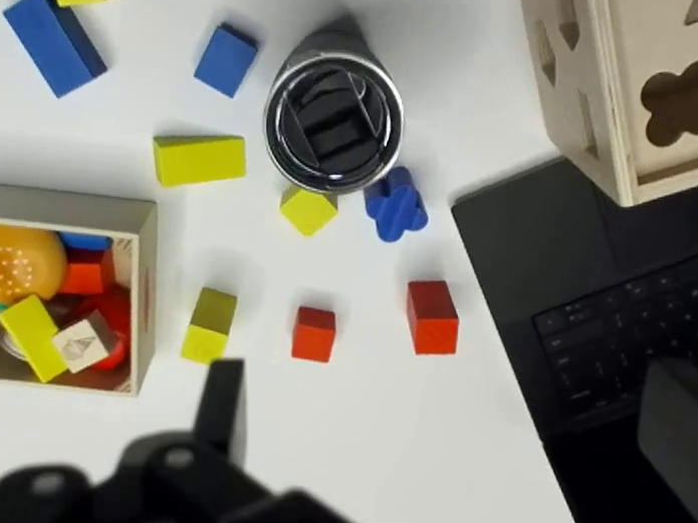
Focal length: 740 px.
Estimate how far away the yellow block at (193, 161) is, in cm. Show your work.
Actual span ≈ 6.1 cm
Opposite edges: (155, 161), (244, 161)
Apparent span = 244 - 155 = 89 px
Depth = focal length · actual span / apparent span = 740 · 6.1 / 89 = 50.7 cm
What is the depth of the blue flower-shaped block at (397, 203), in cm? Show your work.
Actual span ≈ 3.5 cm
Opposite edges: (370, 216), (418, 194)
Apparent span = √((418 - 370)² + (216 - 194)²) = 53 px
Depth = focal length · actual span / apparent span = 740 · 3.5 / 53 = 48.9 cm
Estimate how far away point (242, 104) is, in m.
0.505
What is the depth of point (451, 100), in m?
0.499
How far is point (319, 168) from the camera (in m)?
0.387
